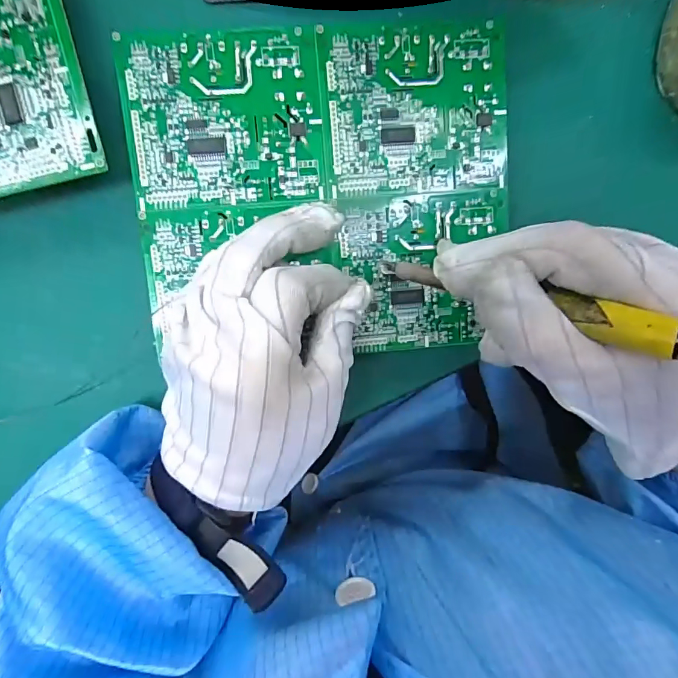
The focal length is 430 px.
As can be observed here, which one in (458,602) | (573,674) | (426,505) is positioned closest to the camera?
(573,674)

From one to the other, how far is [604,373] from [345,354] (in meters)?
0.105

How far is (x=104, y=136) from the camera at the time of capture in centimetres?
20.5

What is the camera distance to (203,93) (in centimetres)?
21.3

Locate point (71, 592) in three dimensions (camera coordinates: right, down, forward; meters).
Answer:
(-0.116, 0.110, 0.186)

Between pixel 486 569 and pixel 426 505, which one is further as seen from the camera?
pixel 426 505

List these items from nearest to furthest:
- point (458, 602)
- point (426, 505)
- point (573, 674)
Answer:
point (573, 674), point (458, 602), point (426, 505)

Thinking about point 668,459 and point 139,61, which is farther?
point 139,61

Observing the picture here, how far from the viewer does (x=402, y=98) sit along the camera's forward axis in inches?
8.69

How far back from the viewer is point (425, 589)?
0.212m

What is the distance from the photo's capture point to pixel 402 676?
17.0 centimetres

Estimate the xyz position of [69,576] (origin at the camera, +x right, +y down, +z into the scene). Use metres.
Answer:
(-0.118, 0.104, 0.188)

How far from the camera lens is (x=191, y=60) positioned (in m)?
0.210

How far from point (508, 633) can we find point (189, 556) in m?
0.143

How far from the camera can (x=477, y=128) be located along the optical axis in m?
0.226

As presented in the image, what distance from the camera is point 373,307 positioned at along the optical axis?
23.3cm

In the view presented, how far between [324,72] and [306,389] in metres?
0.161

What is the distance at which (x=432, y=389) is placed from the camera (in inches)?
17.85

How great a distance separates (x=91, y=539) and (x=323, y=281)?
16.0 cm

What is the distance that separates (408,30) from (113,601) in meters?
0.311

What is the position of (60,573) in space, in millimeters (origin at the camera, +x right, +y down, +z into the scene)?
(-121, 102, 186)

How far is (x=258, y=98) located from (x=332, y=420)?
0.539 feet

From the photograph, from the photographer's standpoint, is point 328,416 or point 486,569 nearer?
point 328,416
